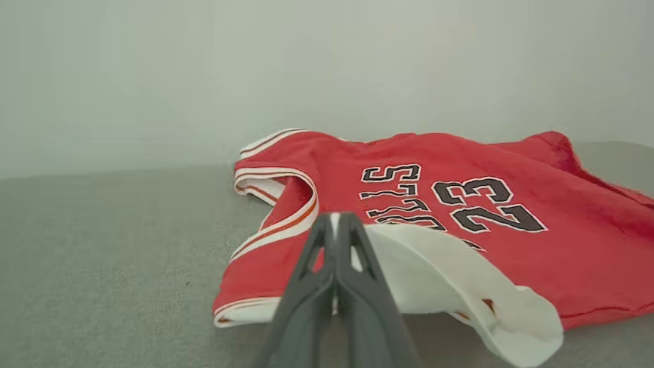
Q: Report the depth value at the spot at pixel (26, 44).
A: 43.2 cm
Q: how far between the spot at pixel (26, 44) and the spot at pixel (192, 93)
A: 19.5 cm
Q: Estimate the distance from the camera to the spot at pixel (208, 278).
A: 25.4 cm
